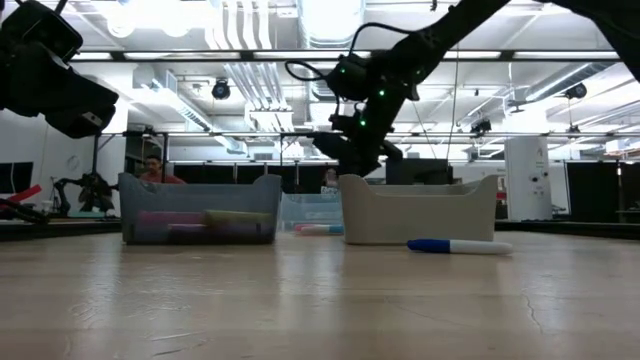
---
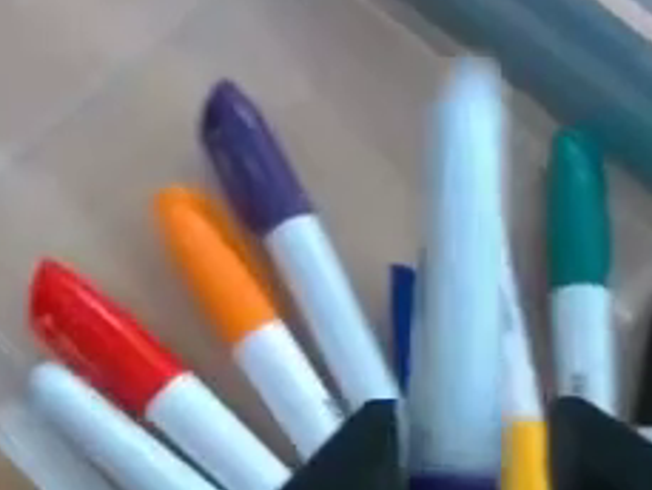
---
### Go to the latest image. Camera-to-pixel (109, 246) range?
21.4 cm.

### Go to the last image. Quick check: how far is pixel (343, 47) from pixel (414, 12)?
2.0 cm.

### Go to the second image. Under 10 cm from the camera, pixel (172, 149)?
No.

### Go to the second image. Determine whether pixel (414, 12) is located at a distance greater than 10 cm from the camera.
Yes.

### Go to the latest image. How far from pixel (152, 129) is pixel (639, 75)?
11.4 cm.

